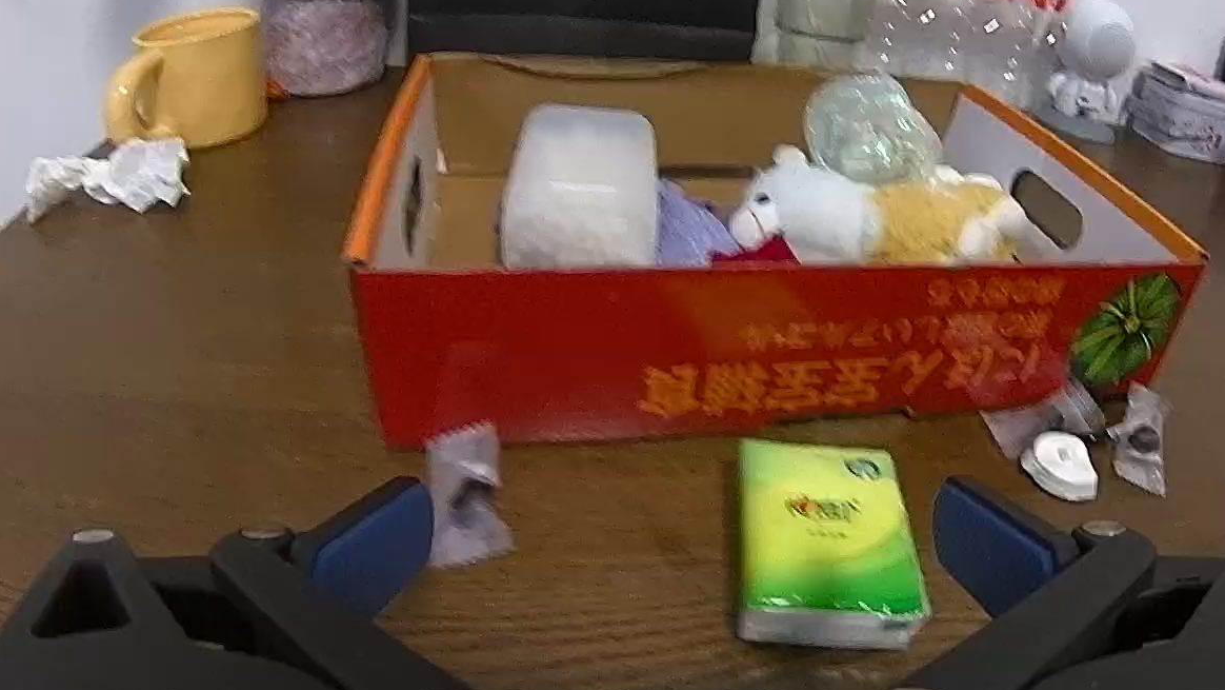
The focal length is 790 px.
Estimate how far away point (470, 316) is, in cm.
22.1
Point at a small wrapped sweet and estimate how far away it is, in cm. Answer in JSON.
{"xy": [468, 496], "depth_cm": 22.3}
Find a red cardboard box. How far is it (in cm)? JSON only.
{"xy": [742, 338], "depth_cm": 24.6}
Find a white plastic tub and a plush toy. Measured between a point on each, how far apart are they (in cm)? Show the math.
White plastic tub: pixel (581, 185), depth ≈ 32.4 cm
Plush toy: pixel (884, 212), depth ≈ 32.0 cm
Gap in the image plane ≈ 12.7 cm
Depth gap = 32.4 − 32.0 = 0.4 cm
Total distance = √(gap in the image plane² + depth gap²) = √(12.7² + 0.4²) = 12.7 cm
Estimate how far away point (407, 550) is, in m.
0.126
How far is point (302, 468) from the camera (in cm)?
23.6
